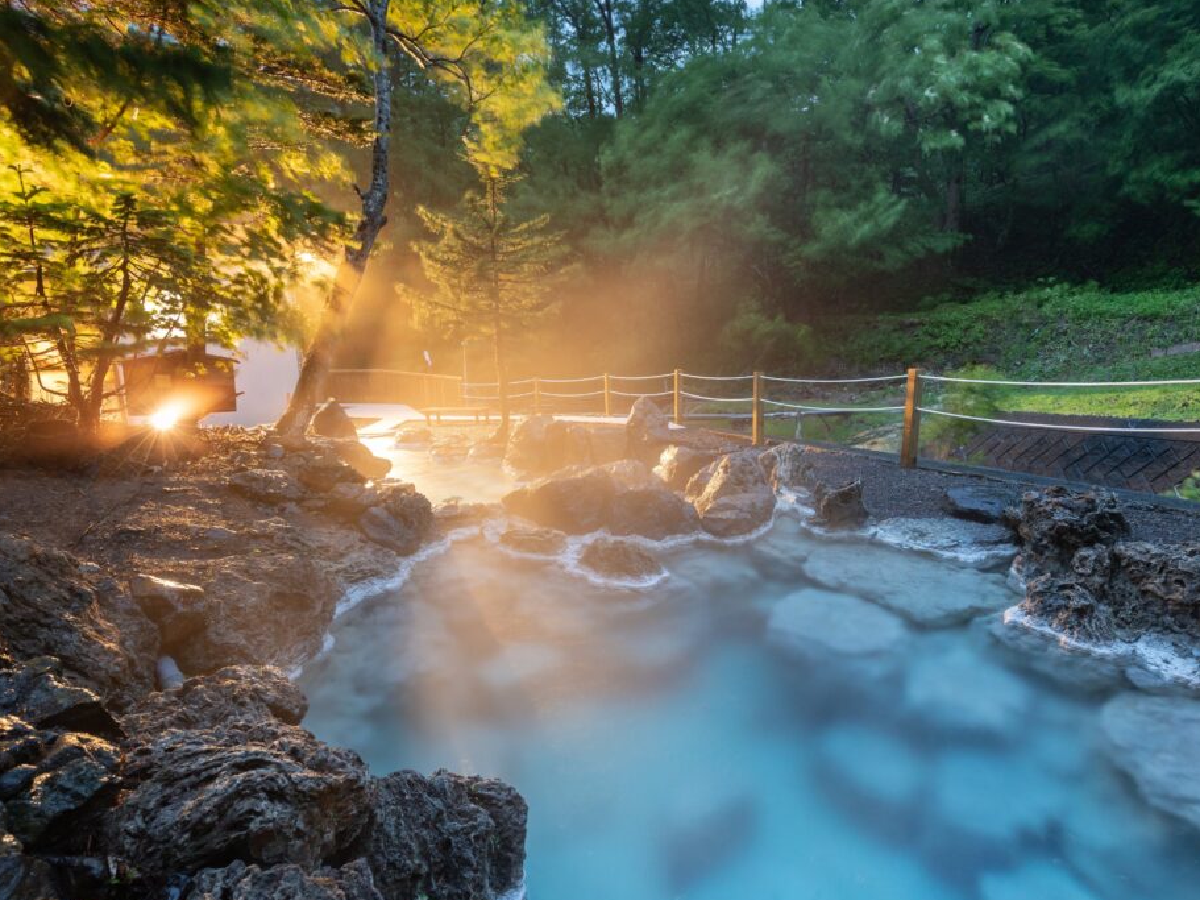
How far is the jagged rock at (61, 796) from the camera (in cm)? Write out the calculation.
Edges: (105, 741), (23, 843)
True span ≈ 34.4 cm
Apparent span = √((105 − 23)² + (843 − 741)²) = 131 px
Focal length ≈ 670 px
Depth = focal length × true span ÷ apparent span = 670 × 34.4 ÷ 131 = 175.9 cm
